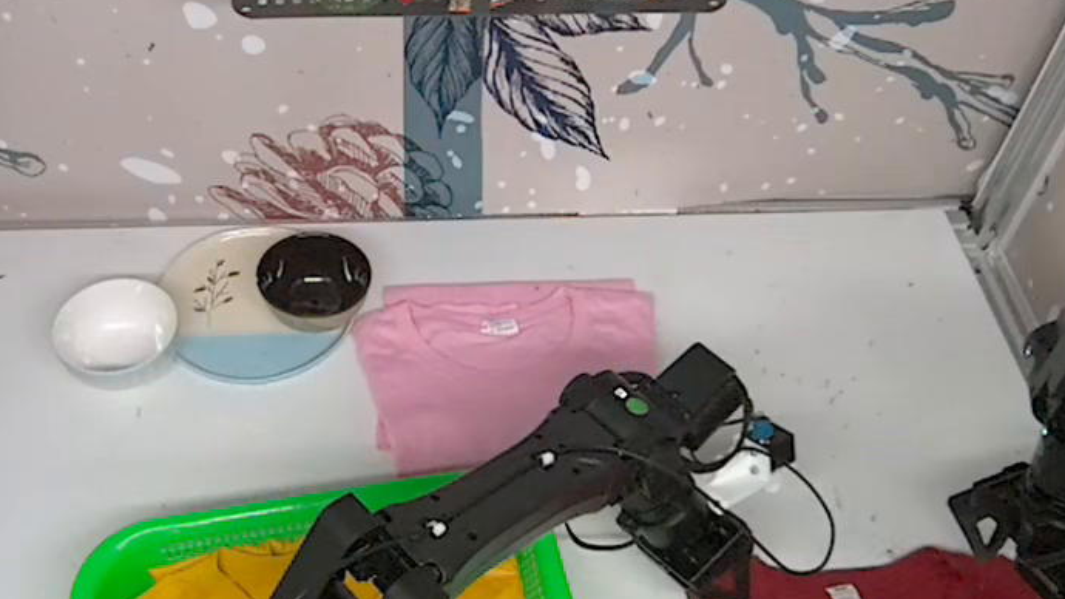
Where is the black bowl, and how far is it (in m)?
(314, 278), 1.144 m
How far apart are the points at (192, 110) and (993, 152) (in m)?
0.87
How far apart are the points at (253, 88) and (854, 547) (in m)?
0.72
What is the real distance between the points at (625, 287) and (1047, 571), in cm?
50.0
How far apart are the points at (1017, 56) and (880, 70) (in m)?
0.13
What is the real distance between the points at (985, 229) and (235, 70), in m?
0.85
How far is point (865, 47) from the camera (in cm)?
115.5
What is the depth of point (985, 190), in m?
1.25
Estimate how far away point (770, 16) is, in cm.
112.5
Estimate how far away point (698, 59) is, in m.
1.17
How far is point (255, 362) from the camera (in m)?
1.10
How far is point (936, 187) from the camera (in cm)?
127.4
